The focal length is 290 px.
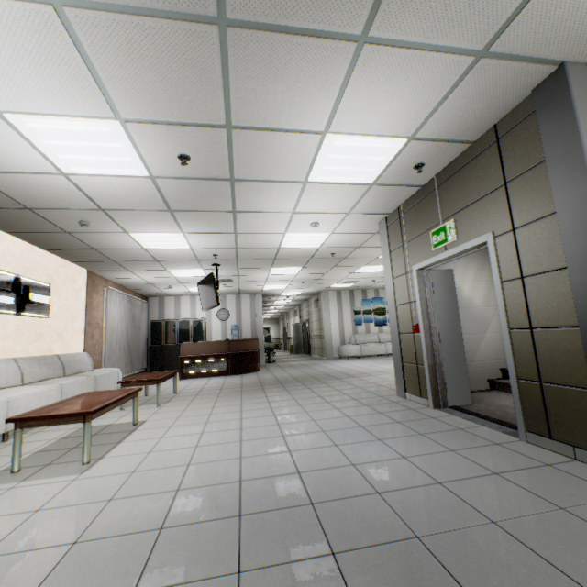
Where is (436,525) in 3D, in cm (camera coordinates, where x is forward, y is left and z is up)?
(177, -86, -139)

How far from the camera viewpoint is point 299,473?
2.54 meters

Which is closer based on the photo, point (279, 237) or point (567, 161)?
point (567, 161)

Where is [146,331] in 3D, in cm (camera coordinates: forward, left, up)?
(1217, 610, -158)

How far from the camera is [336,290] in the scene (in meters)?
14.4

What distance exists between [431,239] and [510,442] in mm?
2598

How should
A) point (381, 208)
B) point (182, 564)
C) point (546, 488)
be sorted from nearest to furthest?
1. point (182, 564)
2. point (546, 488)
3. point (381, 208)

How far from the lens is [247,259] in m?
7.82

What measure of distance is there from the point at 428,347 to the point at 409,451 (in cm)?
198

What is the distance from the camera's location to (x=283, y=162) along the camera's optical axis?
3.61 m

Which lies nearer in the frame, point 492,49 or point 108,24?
point 108,24

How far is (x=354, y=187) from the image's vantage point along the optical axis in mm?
4332

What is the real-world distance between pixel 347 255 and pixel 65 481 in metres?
7.03

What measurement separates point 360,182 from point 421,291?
6.22 ft

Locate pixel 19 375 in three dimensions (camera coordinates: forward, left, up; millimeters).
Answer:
(5031, 4693, -1407)

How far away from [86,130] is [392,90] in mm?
2929

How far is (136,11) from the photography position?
189 cm

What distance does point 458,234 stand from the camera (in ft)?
12.2

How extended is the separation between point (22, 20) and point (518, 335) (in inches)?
185

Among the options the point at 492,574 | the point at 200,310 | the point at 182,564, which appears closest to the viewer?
the point at 492,574

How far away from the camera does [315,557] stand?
1570mm

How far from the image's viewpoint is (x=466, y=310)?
5.58 metres

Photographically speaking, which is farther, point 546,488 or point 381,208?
point 381,208
